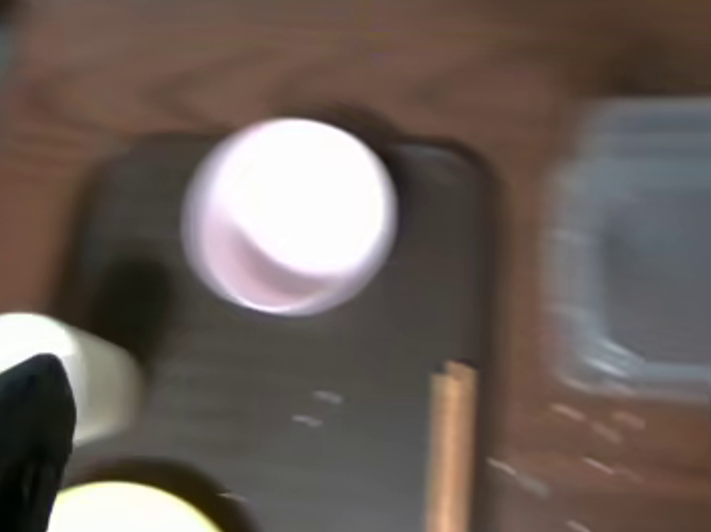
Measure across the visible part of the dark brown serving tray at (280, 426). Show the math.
Actual size ~ 26.2 cm
Edges: (93, 332), (485, 341)
Size in the image = sqrt((485 - 93)**2 + (341 - 332)**2) = 392 px
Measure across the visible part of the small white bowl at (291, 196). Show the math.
Actual size ~ 11.9 cm
Edges: (266, 312), (313, 122)
Size in the image = sqrt((313 - 266)**2 + (312 - 122)**2) = 196 px
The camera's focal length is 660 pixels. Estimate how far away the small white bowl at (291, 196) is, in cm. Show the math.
Depth = focal length * actual size / size in the image = 660 * 11.9 / 196 = 40.1 cm
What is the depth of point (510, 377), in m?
0.386
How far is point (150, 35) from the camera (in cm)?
52.1
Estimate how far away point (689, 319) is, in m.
0.376
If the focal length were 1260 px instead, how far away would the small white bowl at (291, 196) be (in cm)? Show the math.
Depth = focal length * actual size / size in the image = 1260 * 11.9 / 196 = 76.5 cm
